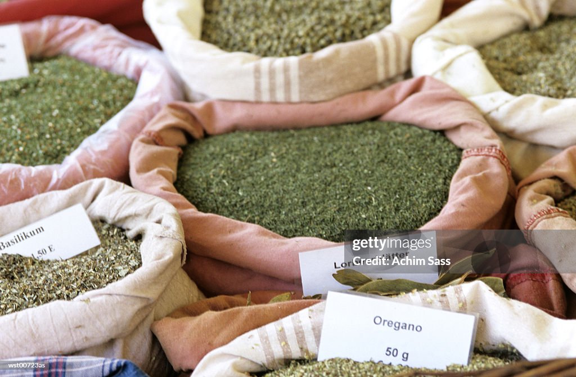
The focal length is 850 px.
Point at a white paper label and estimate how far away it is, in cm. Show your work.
Pixel: (394, 332)
Endpoints: (322, 324), (473, 341)
Apparent span = sqrt((473 - 322)^2 + (341 - 324)^2) = 152 px
Real span: about 9.8 cm
Depth = focal length * real span / apparent span = 850 * 9.8 / 152 = 54.8 cm
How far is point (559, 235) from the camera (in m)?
0.61
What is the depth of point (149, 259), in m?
0.59
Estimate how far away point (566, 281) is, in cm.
60.3
